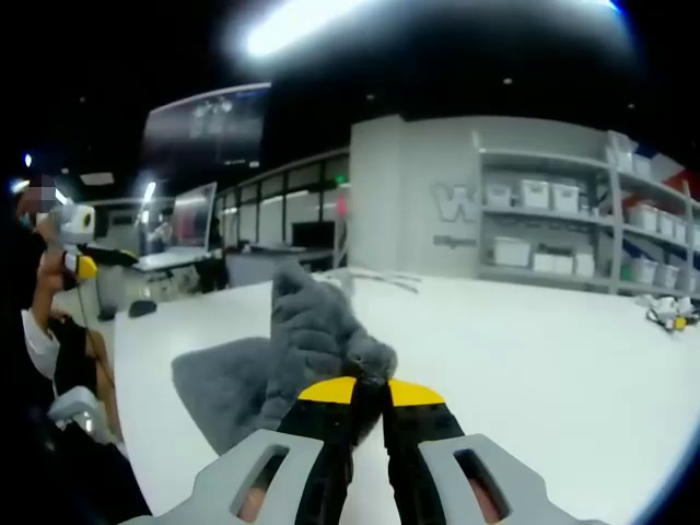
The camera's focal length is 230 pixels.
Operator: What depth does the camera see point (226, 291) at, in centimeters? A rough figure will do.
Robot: About 72 centimeters from the camera.
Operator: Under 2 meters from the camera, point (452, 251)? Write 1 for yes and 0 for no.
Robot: 0
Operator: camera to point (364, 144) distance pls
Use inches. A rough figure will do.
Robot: I'd estimate 110 inches.
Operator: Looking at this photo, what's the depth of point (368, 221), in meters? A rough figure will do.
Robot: It's 2.90 meters away.
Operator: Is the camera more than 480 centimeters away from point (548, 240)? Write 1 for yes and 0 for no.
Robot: 0
